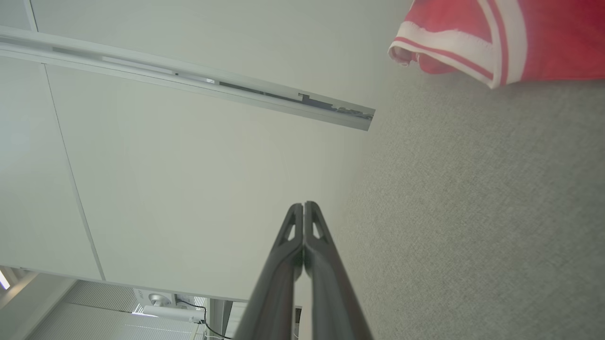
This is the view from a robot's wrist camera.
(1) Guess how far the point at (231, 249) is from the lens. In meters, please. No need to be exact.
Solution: 1.02 meters.
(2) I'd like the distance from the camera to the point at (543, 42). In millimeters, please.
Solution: 129 millimeters.
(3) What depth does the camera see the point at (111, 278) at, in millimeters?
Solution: 1125 millimeters.
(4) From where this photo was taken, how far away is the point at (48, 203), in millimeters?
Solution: 901 millimeters.
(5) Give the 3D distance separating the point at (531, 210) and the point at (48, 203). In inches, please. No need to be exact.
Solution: 54 inches.
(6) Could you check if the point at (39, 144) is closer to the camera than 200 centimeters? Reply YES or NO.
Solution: YES.
